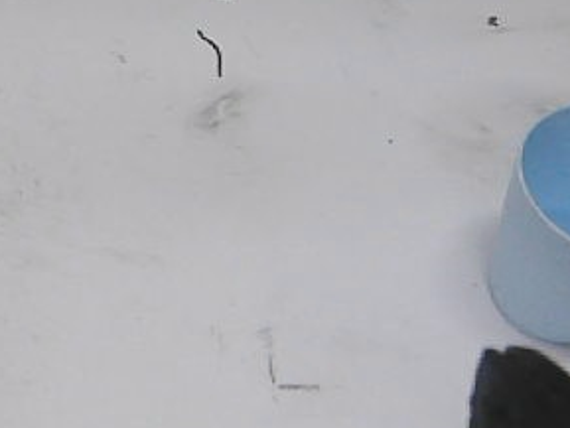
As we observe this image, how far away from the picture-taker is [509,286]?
41.1 cm

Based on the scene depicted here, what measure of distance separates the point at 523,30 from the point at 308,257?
0.641ft

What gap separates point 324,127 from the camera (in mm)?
480

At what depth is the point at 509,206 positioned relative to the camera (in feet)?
1.271

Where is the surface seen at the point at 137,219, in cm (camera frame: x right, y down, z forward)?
(-6.7, 0.3, 43.6)

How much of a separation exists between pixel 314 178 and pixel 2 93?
0.160 meters

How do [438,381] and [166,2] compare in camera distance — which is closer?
[438,381]

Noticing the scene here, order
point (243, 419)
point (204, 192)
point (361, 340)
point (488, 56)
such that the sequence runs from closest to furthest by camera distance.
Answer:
point (243, 419)
point (361, 340)
point (204, 192)
point (488, 56)

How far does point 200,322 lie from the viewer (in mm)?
410

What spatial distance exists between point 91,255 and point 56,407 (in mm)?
71

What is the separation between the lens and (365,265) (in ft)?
1.428

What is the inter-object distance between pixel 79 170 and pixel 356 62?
157mm

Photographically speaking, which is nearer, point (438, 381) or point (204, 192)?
point (438, 381)

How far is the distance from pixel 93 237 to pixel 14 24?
0.142 meters

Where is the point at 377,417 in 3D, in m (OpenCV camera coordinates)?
(0.037, 0.081, 0.394)

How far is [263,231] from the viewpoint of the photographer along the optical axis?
44.0 cm

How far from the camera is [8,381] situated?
385 millimetres

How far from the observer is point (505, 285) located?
1.360 feet

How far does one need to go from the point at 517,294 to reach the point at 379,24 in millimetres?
184

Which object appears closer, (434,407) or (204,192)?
(434,407)

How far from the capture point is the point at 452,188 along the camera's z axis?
1.527 ft

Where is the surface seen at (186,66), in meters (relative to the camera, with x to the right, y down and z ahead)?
(-0.051, -0.076, 0.494)

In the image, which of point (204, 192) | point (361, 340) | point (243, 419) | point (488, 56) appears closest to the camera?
point (243, 419)
